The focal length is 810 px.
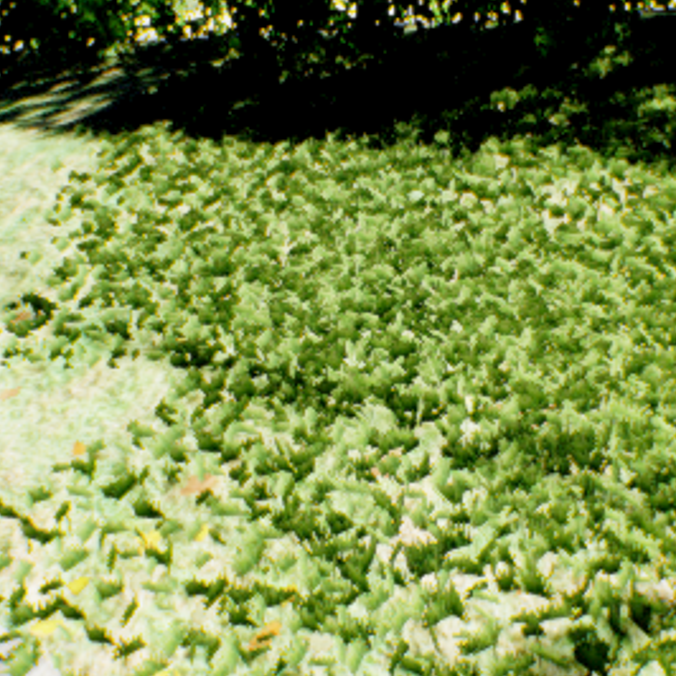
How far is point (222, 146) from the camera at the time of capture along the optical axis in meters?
6.33

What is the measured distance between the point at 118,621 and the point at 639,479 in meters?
1.74

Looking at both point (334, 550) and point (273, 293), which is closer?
point (334, 550)

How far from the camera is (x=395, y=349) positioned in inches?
135

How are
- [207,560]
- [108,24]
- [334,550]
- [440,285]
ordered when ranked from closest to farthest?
[334,550], [207,560], [440,285], [108,24]

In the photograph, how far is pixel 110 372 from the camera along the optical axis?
13.2 feet

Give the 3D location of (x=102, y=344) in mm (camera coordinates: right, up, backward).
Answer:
(-1175, -24, -4207)

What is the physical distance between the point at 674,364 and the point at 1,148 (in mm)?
7059

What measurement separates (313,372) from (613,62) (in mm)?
3540

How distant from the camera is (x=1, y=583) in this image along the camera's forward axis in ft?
9.96

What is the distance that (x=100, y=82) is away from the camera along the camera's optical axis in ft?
30.5

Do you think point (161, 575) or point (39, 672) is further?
point (161, 575)

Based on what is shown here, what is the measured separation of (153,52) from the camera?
9630mm

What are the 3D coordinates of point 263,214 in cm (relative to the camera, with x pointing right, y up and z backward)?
(-45, 77, -505)

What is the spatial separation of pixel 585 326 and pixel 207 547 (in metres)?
1.66

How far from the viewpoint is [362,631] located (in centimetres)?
239

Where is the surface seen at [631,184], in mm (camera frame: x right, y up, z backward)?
(1496, 783, -4004)

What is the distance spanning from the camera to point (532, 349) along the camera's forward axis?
321cm

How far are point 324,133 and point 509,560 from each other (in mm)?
4210

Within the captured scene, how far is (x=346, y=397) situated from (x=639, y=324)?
1.19 metres

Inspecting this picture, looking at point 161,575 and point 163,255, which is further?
point 163,255

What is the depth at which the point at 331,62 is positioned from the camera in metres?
7.38

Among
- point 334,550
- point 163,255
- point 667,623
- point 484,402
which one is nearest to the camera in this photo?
point 667,623
